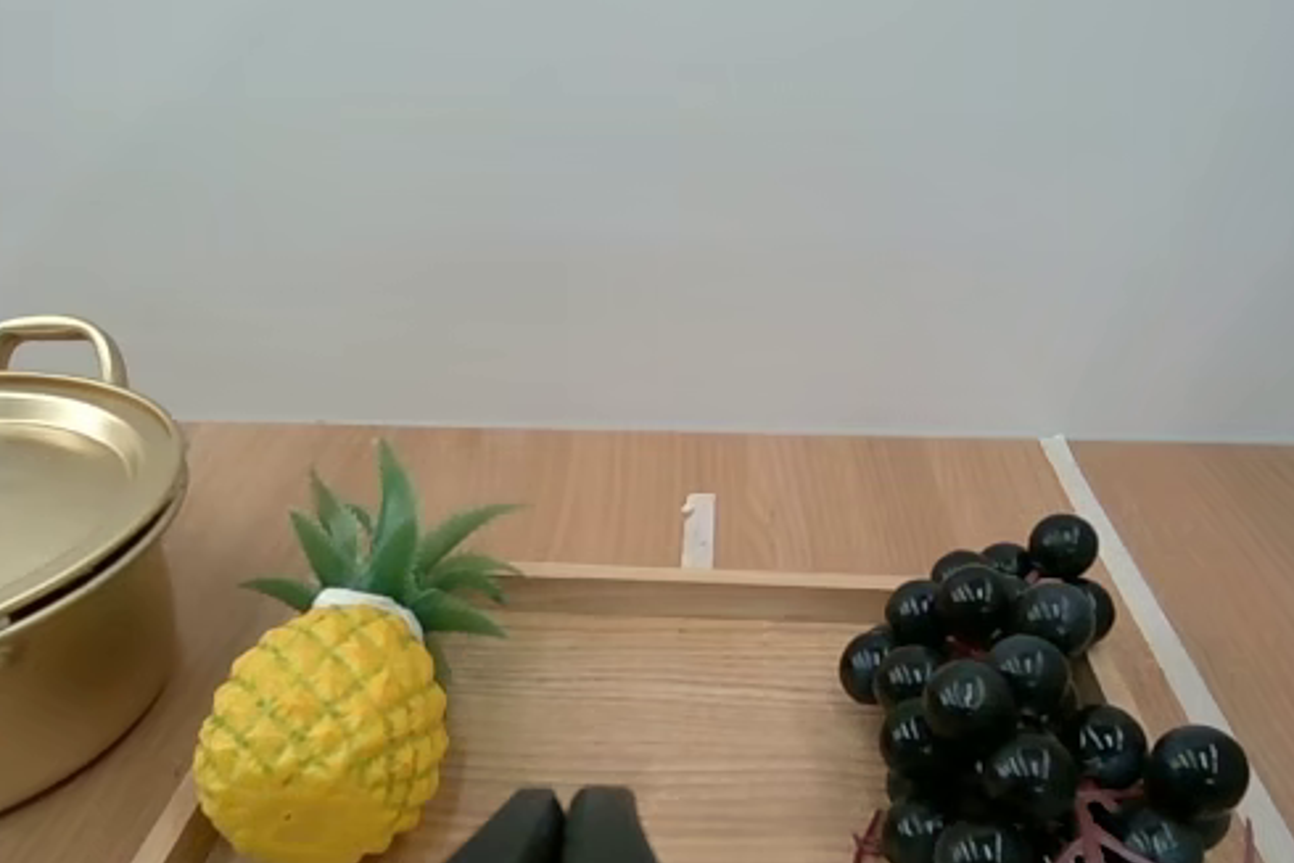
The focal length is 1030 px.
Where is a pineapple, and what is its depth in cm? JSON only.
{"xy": [323, 742], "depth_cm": 22.8}
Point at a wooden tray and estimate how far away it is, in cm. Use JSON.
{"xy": [682, 684], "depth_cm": 32.2}
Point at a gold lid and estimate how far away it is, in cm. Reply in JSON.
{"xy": [48, 468], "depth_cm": 30.9}
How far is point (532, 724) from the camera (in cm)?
30.7
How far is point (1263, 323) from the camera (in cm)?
44.2
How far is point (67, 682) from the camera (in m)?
0.277
